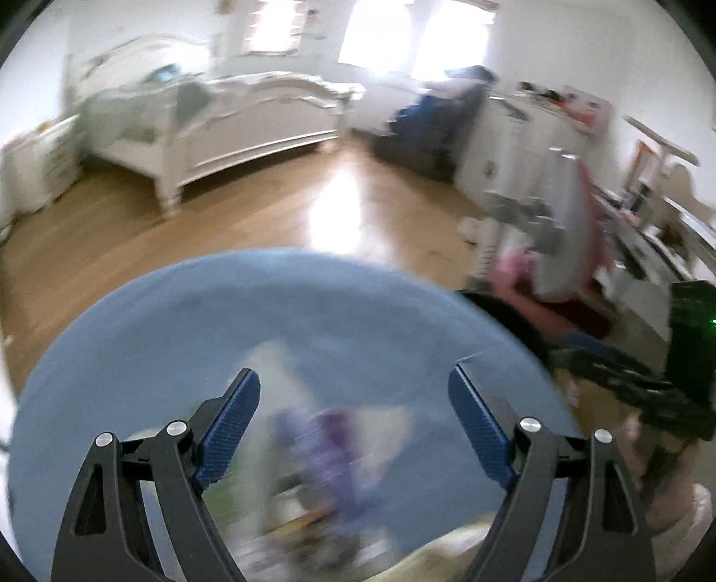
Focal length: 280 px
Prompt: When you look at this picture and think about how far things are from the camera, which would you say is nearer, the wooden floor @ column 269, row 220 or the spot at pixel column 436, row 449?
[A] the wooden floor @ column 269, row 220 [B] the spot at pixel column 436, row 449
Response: B

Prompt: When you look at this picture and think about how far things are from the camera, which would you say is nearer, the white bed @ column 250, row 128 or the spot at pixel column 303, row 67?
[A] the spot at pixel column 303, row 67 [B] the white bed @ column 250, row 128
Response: B

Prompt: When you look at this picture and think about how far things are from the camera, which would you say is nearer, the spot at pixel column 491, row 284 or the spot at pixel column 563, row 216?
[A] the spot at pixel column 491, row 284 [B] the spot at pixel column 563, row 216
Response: B

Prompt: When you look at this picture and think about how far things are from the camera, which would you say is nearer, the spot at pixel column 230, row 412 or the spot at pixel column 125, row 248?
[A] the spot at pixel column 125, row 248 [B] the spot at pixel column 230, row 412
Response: B

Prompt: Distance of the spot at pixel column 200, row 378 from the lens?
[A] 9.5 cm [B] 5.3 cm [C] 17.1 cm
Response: C

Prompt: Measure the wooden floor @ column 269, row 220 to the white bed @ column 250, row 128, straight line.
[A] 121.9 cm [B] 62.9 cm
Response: B

